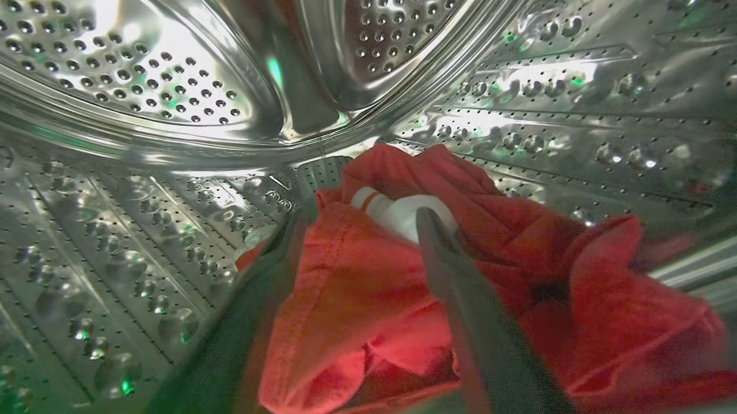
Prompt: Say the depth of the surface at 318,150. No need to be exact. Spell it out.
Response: three hundred forty-six millimetres

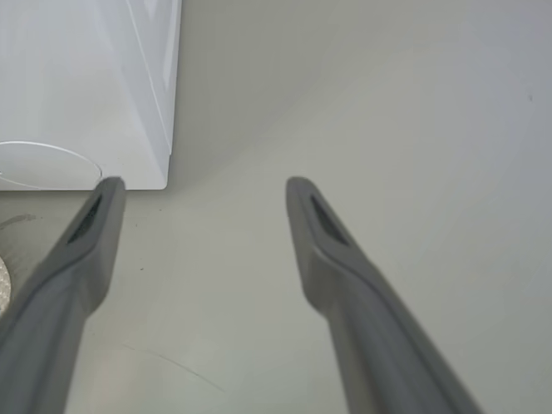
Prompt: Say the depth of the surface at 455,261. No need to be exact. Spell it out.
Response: four hundred sixty-five millimetres

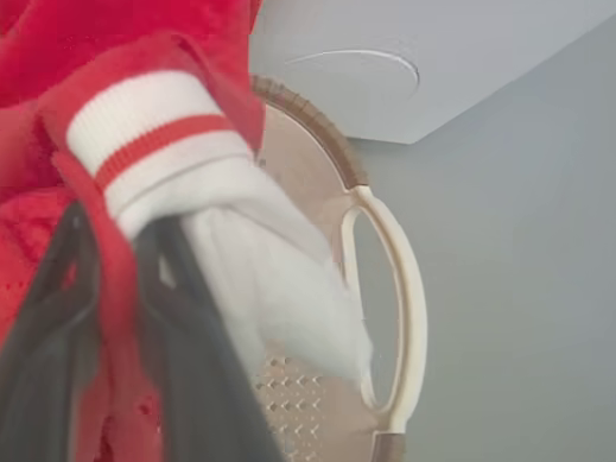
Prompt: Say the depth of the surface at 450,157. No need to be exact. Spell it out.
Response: five hundred eighty-nine millimetres

